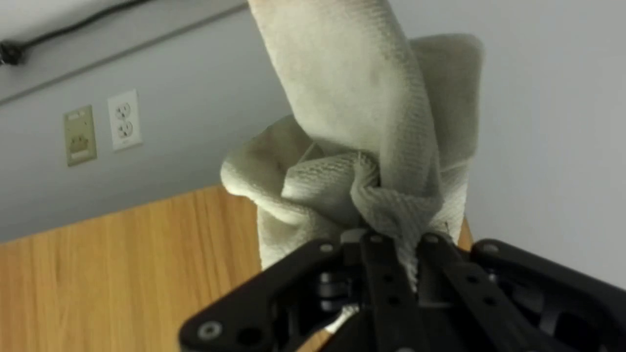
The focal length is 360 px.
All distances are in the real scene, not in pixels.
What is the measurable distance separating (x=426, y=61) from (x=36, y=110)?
91.4cm

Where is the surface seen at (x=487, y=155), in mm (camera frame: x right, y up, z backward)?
(266, 33, -549)

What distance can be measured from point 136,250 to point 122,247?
0.012 metres

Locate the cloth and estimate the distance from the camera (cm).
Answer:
(352, 88), 14.9 cm

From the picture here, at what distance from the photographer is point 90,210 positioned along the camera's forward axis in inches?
27.83

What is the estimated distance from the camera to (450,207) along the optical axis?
156mm

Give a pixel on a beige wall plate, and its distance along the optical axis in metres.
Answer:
[79,135], 0.742 metres

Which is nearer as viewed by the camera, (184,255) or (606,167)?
(184,255)

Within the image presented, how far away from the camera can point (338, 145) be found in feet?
0.531

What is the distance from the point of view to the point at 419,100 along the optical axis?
137 millimetres

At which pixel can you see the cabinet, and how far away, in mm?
(122, 274), 231 mm

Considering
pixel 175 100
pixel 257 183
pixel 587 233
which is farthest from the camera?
pixel 175 100

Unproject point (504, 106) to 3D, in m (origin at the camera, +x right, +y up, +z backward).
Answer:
(0.294, 0.109, -0.553)

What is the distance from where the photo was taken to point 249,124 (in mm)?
651

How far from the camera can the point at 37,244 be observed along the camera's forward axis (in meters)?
0.255

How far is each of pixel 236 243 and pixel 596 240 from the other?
1.709 ft

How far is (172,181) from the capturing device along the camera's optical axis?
67.0cm

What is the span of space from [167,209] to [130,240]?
0.109 ft

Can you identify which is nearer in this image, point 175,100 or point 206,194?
point 206,194

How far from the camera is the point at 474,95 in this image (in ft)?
0.490
